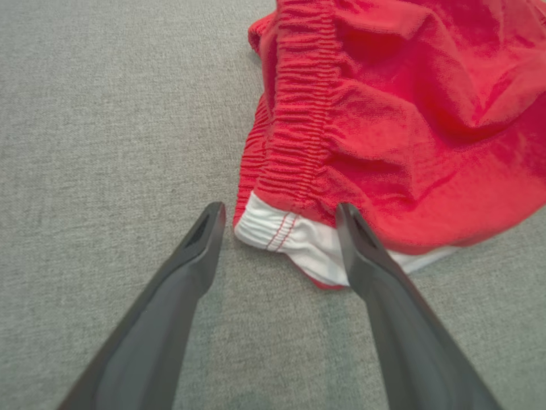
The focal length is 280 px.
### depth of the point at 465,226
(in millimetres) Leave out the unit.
107

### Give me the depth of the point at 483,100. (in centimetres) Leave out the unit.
11.6

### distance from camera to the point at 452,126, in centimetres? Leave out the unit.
11.3

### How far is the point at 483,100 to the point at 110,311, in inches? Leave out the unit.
6.9

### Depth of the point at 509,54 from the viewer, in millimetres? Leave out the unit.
128

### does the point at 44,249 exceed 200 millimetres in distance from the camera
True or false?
false

